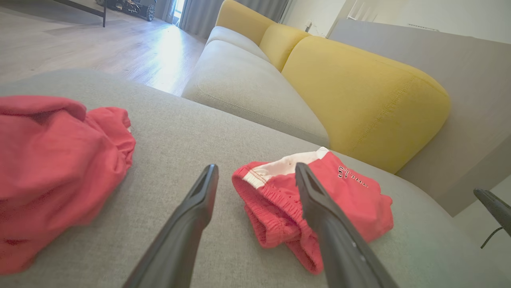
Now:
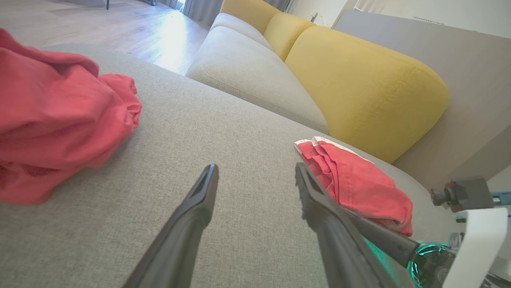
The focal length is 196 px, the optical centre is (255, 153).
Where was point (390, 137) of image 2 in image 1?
[393, 147]
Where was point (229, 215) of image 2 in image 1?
[234, 262]
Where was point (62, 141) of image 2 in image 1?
[42, 208]
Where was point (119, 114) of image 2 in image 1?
[109, 162]
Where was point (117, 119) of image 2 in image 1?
[106, 168]
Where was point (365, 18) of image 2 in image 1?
[360, 27]
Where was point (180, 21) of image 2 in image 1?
[176, 35]
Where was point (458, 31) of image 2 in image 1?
[455, 38]
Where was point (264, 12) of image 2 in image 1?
[259, 24]
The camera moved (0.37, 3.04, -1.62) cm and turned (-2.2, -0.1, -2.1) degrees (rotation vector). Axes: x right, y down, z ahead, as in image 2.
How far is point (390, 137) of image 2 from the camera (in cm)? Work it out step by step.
Same point in image 1: (393, 147)
Lens distortion: small
Corrected for the turn = (393, 147) rotated by (2.2, 0.1, 2.1) degrees = (394, 145)
Parallax in y = 145 - 137 = 8 px, too small to triangulate
Estimated depth ≈ 73.7 cm
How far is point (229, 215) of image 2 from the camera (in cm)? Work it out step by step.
Same point in image 1: (234, 262)
Lens distortion: small
Corrected for the turn = (234, 262) rotated by (2.2, 0.1, 2.1) degrees = (231, 252)
Parallax in y = 252 - 215 = 37 px
Pixels from centre = 252 - 153 = 99 px
Depth = (focal length * move down - pixels from centre * move ahead) / parallax = (196 * 3.04 - 99 * (-1.62)) / 37 = (595.84 - (-160.38)) / 37 = 756.22 / 37 = 20.4 cm
